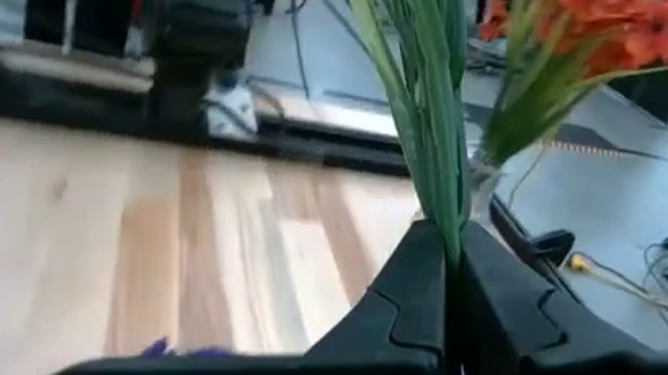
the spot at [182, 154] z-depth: 555 millimetres
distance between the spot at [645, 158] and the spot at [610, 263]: 2128 millimetres
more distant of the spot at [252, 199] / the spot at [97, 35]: the spot at [97, 35]
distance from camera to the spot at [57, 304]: 366 millimetres
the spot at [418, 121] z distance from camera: 104 millimetres
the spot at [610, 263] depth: 2417 millimetres
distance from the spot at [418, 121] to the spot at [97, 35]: 864 millimetres
